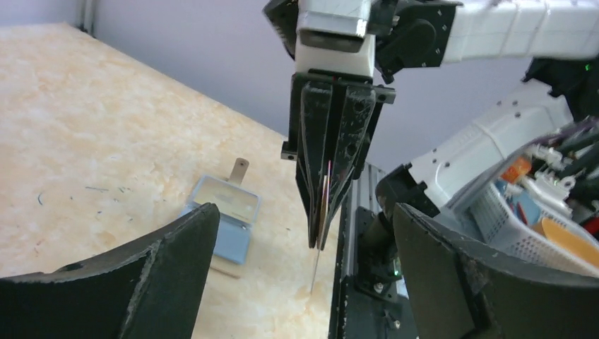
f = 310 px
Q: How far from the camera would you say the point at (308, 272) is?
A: ~0.422 m
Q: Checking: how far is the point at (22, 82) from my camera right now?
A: ~0.452 m
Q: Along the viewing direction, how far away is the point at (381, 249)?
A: ~0.482 m
